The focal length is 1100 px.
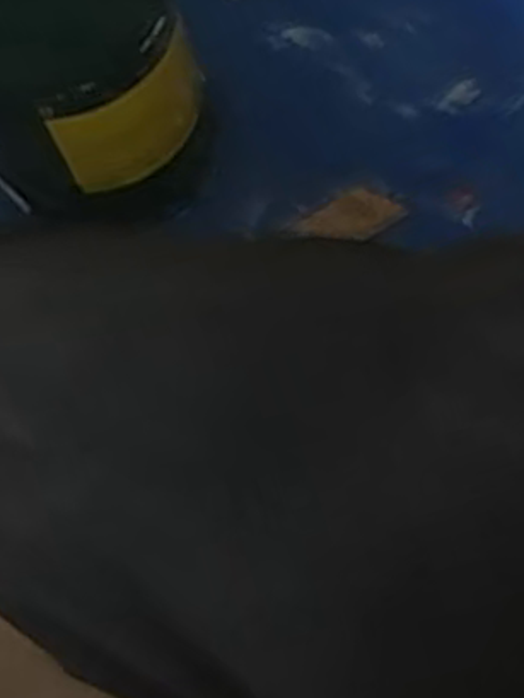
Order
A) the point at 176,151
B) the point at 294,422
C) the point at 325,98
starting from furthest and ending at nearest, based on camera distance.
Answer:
the point at 325,98 > the point at 176,151 > the point at 294,422

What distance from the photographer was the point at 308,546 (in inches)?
13.15

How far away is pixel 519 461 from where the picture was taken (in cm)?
32.9

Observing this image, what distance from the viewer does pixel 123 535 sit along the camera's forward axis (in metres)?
0.34

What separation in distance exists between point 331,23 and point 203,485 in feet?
2.51

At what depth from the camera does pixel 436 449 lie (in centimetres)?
32.9

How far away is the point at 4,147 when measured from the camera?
0.83 m

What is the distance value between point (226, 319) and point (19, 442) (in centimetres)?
7.4

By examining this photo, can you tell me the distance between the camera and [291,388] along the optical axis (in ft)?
1.08

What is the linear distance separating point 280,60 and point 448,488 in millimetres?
735

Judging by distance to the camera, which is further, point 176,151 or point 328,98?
point 328,98

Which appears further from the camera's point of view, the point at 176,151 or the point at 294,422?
the point at 176,151

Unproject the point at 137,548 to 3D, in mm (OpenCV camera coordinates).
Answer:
(-37, 60, 339)

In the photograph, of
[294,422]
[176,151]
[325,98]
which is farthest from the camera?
[325,98]

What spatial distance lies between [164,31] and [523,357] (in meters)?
0.51

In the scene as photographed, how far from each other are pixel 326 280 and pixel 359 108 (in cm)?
63.4

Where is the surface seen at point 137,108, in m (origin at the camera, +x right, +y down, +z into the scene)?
(-0.089, -0.173, 0.801)

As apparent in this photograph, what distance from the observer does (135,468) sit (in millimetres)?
335

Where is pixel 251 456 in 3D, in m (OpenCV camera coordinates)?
(-0.003, 0.032, 0.330)

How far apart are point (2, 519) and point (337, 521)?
0.348 ft

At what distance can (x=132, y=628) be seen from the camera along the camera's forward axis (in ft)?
1.15

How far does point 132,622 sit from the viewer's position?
1.146 feet

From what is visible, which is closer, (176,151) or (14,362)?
(14,362)
